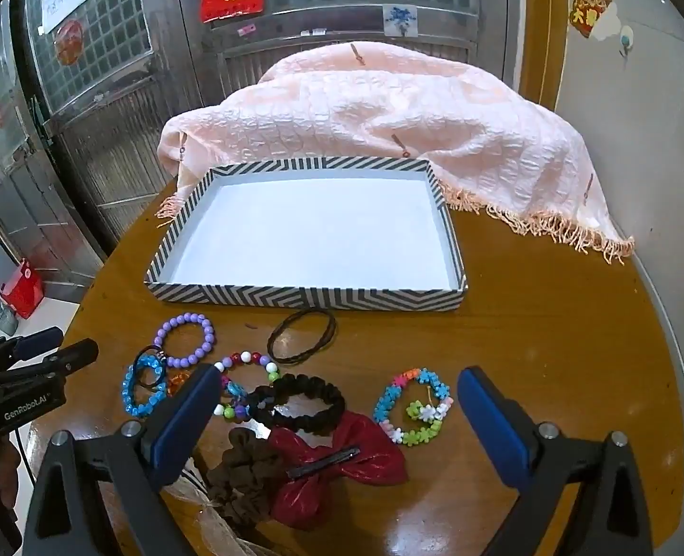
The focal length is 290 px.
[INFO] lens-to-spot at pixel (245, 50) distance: 53 cm
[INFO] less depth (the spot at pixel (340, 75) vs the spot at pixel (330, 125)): The spot at pixel (330, 125)
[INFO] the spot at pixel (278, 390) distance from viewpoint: 22 cm
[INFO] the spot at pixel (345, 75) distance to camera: 45 cm
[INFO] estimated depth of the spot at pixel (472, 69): 44 cm
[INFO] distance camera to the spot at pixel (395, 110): 41 cm
